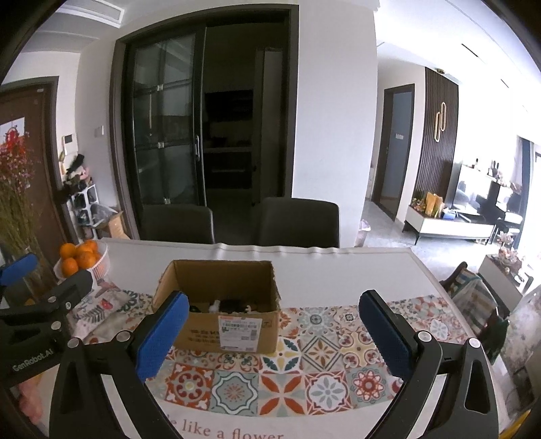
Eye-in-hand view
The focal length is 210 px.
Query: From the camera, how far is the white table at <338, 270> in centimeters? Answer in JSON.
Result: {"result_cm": 67.5}
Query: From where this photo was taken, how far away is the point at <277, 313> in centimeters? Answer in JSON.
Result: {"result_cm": 33.3}
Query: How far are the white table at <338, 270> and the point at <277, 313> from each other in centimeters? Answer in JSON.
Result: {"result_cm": 40.3}
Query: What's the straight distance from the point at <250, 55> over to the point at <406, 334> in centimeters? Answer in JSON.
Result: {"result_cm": 337.8}
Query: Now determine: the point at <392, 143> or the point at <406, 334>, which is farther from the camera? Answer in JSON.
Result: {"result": "point at <392, 143>"}
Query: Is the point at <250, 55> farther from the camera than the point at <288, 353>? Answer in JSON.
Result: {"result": true}
